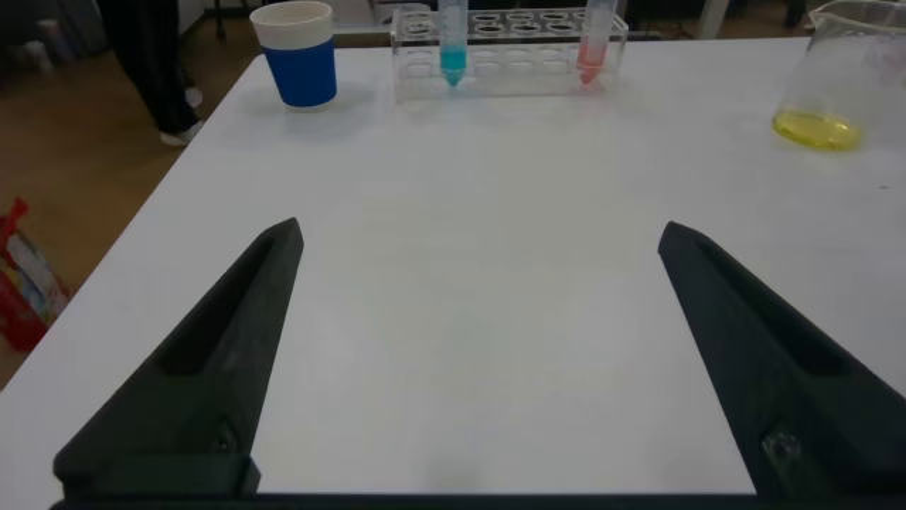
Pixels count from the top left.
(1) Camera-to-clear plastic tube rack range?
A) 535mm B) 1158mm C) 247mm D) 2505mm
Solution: A) 535mm
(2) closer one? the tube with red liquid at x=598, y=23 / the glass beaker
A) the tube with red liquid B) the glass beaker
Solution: B) the glass beaker
